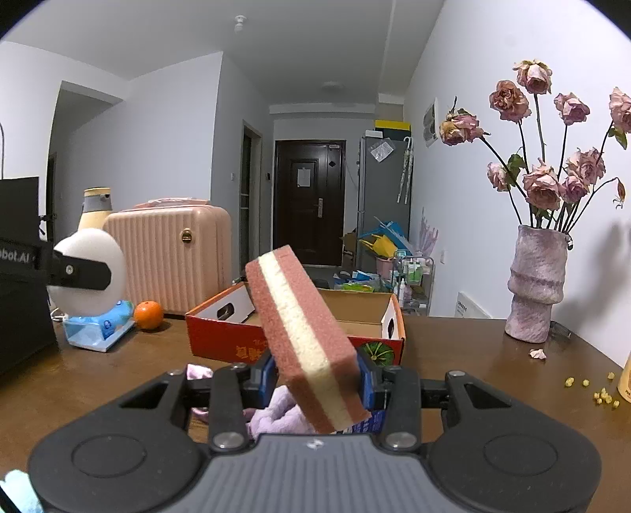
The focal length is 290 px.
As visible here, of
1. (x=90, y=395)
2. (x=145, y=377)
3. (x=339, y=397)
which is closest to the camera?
(x=339, y=397)

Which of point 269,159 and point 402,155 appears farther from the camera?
point 269,159

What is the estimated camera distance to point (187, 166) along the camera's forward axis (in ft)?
8.538

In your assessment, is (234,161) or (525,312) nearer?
(525,312)

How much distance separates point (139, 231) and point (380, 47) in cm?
300.1

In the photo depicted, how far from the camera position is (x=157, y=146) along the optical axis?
255.9 centimetres

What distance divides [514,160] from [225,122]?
10.165 feet

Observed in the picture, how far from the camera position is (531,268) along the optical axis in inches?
18.72

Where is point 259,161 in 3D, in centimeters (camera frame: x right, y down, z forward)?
(-83.8, -181.8, 400.2)

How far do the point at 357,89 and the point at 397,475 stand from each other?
4408 millimetres

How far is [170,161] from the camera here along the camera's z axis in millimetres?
2598

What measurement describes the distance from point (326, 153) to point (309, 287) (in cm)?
492.0

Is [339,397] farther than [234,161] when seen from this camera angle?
No

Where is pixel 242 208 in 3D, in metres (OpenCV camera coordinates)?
(-1.010, -1.048, 3.840)

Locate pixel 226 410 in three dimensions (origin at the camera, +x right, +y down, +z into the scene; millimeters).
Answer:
(-23, 32, 68)

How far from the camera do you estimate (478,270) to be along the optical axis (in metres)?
1.265

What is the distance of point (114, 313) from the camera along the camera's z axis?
1.503 feet

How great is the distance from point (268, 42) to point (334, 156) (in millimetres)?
2521

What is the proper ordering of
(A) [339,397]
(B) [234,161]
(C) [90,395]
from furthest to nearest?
(B) [234,161]
(C) [90,395]
(A) [339,397]

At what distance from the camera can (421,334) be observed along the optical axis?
1.856ft

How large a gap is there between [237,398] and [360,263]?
10.316ft

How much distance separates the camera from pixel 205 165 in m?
2.593

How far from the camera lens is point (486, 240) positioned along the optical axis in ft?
3.922
